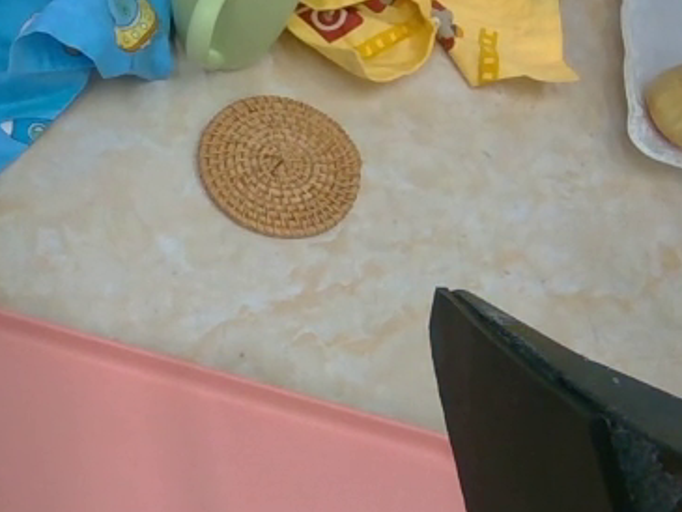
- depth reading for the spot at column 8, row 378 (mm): 370
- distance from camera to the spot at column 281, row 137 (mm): 487
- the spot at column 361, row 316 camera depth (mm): 452
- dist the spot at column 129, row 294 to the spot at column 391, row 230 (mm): 159
